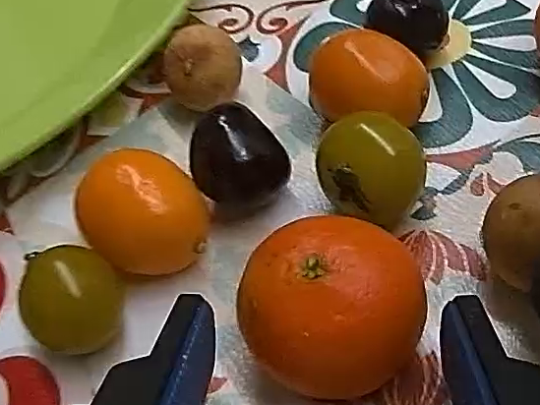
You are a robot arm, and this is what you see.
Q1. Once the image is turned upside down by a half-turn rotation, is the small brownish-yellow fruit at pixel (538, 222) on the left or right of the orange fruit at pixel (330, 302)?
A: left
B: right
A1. A

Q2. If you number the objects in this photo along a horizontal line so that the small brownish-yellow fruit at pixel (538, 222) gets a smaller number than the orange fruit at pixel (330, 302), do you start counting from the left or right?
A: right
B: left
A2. A

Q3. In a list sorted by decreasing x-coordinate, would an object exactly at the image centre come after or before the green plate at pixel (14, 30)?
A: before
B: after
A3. A

